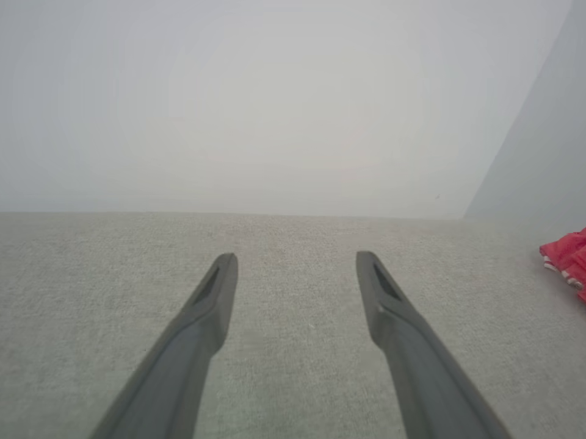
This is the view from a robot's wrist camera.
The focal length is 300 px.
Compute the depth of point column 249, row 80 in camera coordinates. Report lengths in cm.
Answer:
44.4
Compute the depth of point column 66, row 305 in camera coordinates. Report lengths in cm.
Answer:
20.6
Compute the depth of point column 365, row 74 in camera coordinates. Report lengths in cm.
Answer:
49.1
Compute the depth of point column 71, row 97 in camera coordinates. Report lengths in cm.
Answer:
39.3
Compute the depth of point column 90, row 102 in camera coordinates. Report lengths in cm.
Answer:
40.3
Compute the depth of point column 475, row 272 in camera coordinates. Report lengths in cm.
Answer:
27.0
